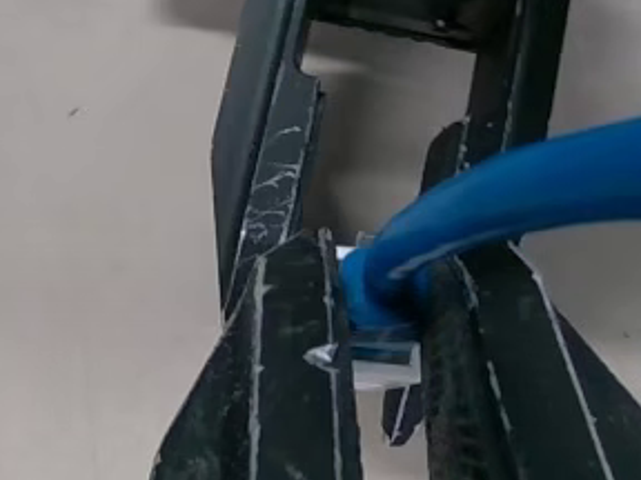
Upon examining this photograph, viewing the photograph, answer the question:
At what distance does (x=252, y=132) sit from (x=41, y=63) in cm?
5.2

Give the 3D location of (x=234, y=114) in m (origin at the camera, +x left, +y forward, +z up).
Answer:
(0.013, 0.130, 0.019)

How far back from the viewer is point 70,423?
0.134 meters

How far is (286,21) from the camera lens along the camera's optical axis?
127 millimetres

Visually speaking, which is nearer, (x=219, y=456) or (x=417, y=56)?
(x=219, y=456)

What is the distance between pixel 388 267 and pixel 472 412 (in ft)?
0.053

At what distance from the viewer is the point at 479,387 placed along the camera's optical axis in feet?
0.229

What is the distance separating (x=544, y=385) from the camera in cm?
6.9

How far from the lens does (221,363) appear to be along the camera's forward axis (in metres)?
0.074

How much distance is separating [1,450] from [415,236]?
0.281 ft

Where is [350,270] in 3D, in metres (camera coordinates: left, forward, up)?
(-0.003, 0.086, -0.003)

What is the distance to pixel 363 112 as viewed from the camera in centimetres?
16.0

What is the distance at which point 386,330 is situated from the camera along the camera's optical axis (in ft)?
0.290

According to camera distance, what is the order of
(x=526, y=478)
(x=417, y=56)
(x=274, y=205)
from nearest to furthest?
(x=526, y=478), (x=274, y=205), (x=417, y=56)

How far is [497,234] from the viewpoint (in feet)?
0.218

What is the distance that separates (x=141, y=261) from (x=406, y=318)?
68 millimetres

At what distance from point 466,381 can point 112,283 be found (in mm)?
84

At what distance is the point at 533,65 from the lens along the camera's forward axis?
0.129 meters

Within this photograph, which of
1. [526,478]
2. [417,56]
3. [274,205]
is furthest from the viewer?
[417,56]

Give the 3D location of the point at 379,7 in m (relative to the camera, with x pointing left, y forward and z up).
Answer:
(-0.010, 0.142, 0.038)

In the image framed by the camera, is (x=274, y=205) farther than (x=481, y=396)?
Yes

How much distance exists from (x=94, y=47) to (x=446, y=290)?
0.101m
